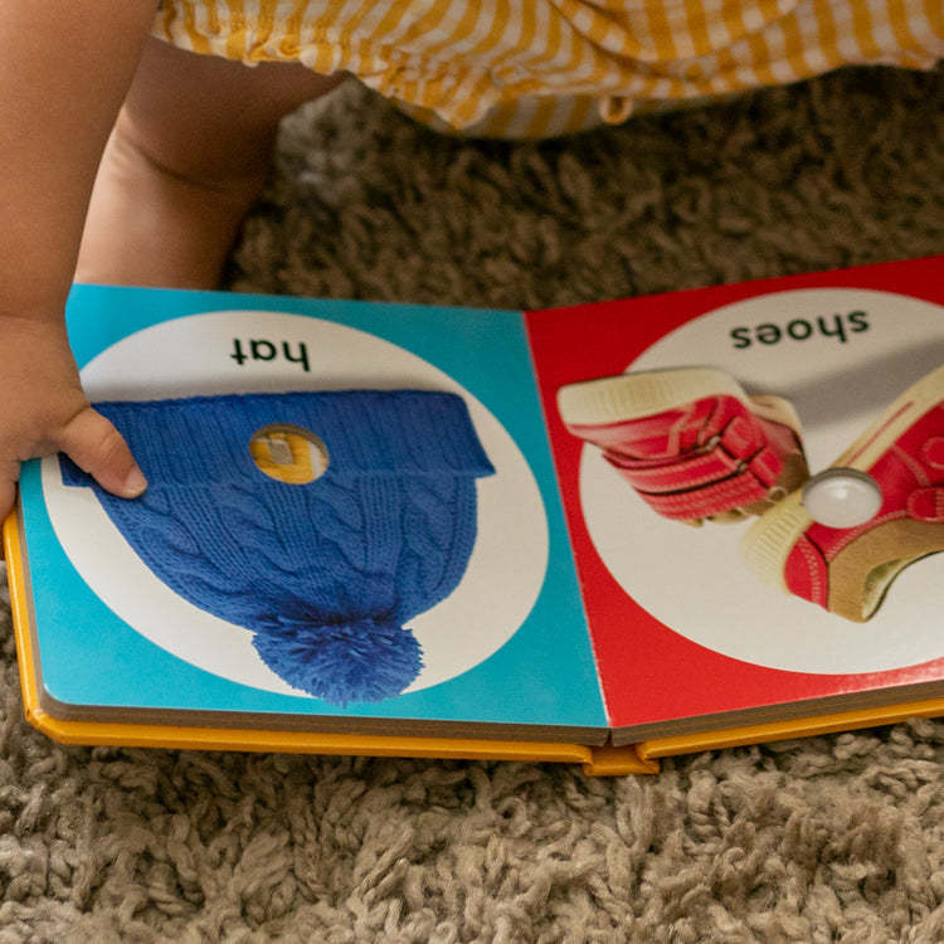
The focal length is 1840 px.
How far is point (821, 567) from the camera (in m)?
0.520
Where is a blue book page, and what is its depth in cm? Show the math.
Pixel: (213, 643)
Edge pixels: (22, 477), (575, 578)
Size in pixels = √((575 - 22)² + (578 - 477)²) = 562 px
Real size ≈ 15.5 cm
Distance from the camera = focal length · real size / size in pixels = 1840 · 15.5 / 562 = 50.7 cm
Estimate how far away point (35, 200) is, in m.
0.507
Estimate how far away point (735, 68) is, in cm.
60.2
